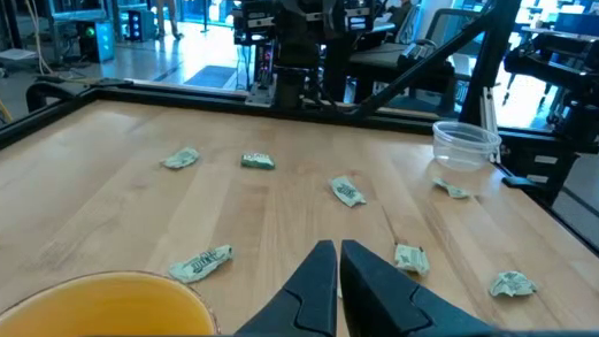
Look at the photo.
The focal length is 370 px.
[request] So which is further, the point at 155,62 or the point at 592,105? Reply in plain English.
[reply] The point at 155,62, it's more distant.
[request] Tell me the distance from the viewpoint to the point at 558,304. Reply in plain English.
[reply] About 13.0 inches from the camera.
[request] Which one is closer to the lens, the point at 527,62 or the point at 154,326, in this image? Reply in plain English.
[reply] Should be the point at 154,326.
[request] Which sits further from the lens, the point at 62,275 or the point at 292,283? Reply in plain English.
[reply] The point at 62,275, by depth.
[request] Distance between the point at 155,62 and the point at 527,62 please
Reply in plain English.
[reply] Somewhere around 139.9 inches.
